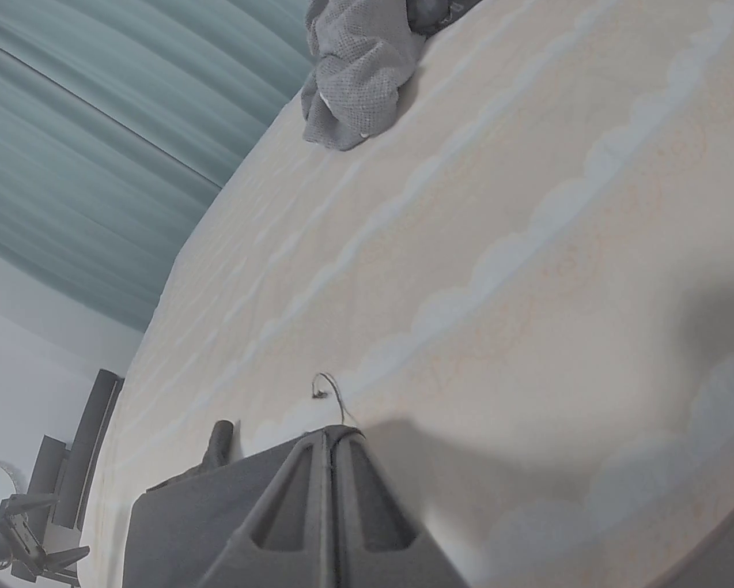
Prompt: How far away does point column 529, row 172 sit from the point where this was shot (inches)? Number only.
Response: 4.3

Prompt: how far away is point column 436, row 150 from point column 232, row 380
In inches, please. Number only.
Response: 8.4

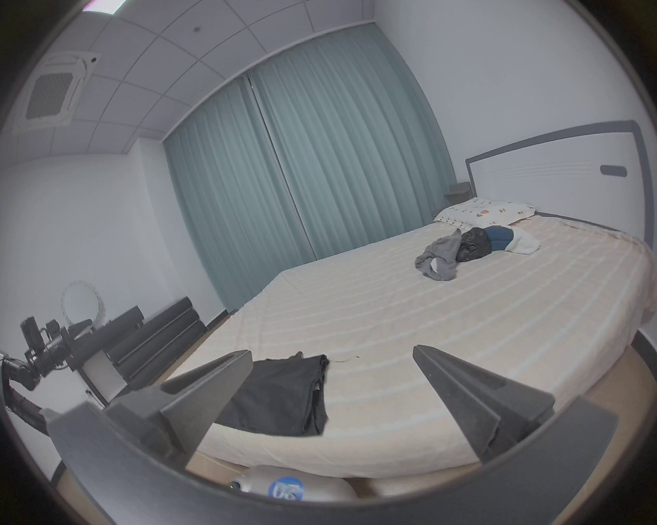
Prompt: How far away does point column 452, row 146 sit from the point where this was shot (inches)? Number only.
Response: 51.2

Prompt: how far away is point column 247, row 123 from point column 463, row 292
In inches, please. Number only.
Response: 94.7

